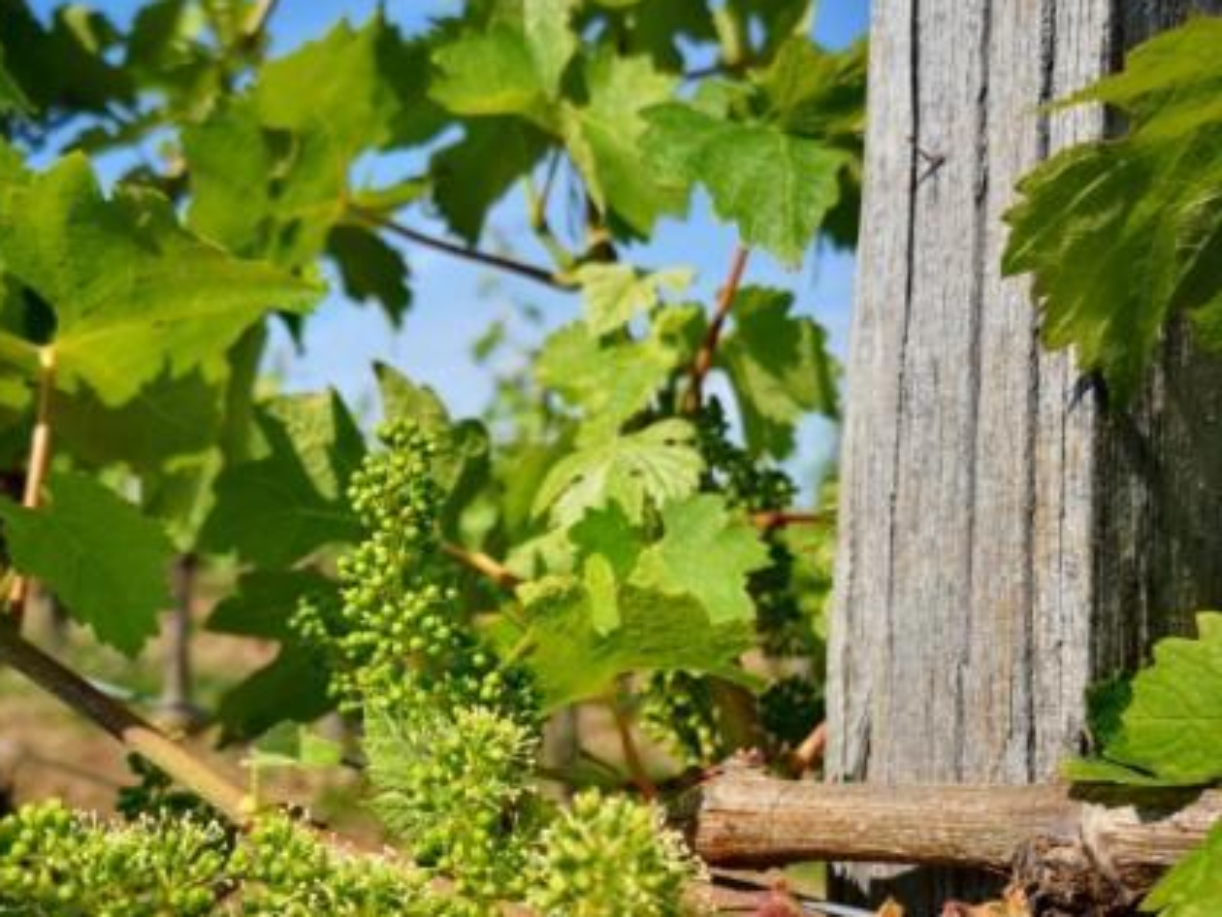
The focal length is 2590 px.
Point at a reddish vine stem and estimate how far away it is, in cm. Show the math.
Position in the image: (714, 333)
Opposite edges: (685, 411), (743, 248)
Size in the image = √((743 − 685)² + (411 − 248)²) = 173 px
Real size ≈ 4.6 cm
Distance = focal length × real size / size in the image = 2590 × 4.6 / 173 = 68.9 cm
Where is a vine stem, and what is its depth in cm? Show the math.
Position in the image: (36, 461)
Opposite edges: (18, 627), (50, 344)
Size in the image = √((50 − 18)² + (627 − 344)²) = 285 px
Real size ≈ 6.5 cm
Distance = focal length × real size / size in the image = 2590 × 6.5 / 285 = 59.1 cm
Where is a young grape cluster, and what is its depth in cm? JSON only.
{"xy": [315, 906], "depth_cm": 48.3}
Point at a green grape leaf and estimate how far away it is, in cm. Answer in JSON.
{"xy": [132, 280], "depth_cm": 59.0}
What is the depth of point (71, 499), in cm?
59.2
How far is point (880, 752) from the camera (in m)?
0.556
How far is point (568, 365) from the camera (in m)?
0.686
